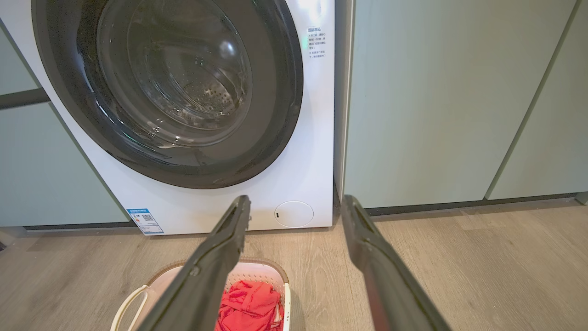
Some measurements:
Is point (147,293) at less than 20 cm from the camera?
No.

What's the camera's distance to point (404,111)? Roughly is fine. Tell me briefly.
The estimated depth of point (404,111) from the camera is 50 cm.

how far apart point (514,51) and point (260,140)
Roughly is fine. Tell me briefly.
The estimated distance from point (260,140) to point (514,51) is 56 cm.

